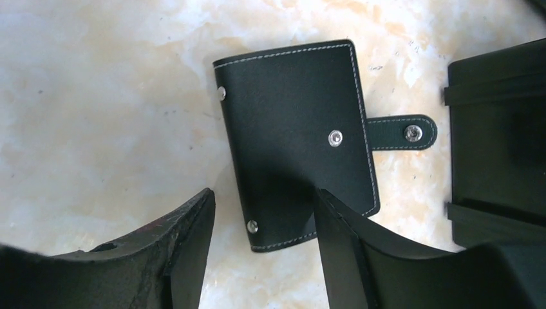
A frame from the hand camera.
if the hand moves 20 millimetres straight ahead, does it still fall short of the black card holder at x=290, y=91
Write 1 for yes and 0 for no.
1
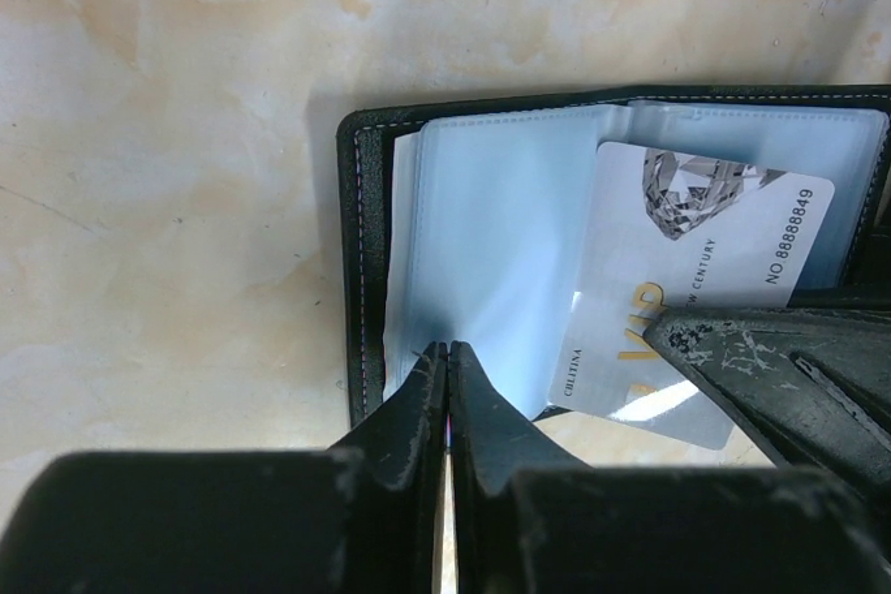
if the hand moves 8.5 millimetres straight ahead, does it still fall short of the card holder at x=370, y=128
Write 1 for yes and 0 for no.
1
